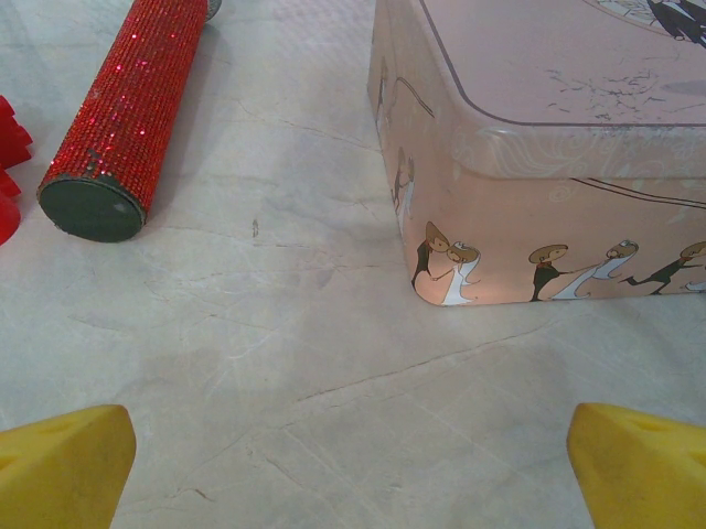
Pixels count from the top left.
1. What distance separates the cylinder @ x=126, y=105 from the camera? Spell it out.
Nineteen centimetres.
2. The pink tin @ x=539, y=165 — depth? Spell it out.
Twelve centimetres.
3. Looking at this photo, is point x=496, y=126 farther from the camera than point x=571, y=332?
No.
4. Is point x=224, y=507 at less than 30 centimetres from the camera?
Yes.
